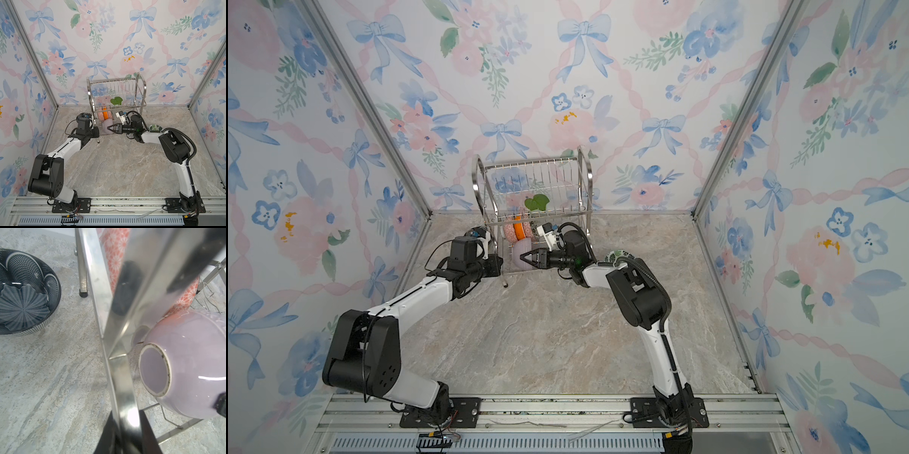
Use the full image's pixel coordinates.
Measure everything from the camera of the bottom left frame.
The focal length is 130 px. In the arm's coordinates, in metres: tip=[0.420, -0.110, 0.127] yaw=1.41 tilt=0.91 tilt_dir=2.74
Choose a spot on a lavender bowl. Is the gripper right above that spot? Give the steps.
Lavender bowl: at (202, 365)
Where the gripper would land: (128, 417)
Error right in the picture ≈ 0.051 m
Error up in the picture ≈ 0.034 m
Picture right, in the arm's axes = (cos(yaw), sin(yaw)) = (cos(1.41), sin(1.41)) = (0.160, 0.987)
Picture up, in the arm's axes = (-sin(yaw), cos(yaw)) = (-0.987, 0.160)
Move = error right * picture right + error up * picture up = 0.051 * (0.160, 0.987) + 0.034 * (-0.987, 0.160) = (-0.025, 0.056) m
Goal = tip + move = (0.420, -0.110) + (-0.025, 0.056) = (0.395, -0.054) m
Distance to move = sqrt((-0.025)^2 + 0.056^2) = 0.061 m
Lined up (within 0.02 m)? 0.061 >= 0.02, so no
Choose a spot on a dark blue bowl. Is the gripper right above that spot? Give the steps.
Dark blue bowl: at (4, 292)
Where the gripper would land: (128, 417)
Error right in the picture ≈ -0.163 m
Error up in the picture ≈ 0.150 m
Picture right, in the arm's axes = (cos(yaw), sin(yaw)) = (cos(1.41), sin(1.41)) = (0.160, 0.987)
Picture up, in the arm's axes = (-sin(yaw), cos(yaw)) = (-0.987, 0.160)
Move = error right * picture right + error up * picture up = -0.163 * (0.160, 0.987) + 0.150 * (-0.987, 0.160) = (-0.174, -0.137) m
Goal = tip + move = (0.420, -0.110) + (-0.174, -0.137) = (0.246, -0.247) m
Distance to move = sqrt((-0.174)^2 + (-0.137)^2) = 0.221 m
Lined up (within 0.02 m)? 0.221 >= 0.02, so no
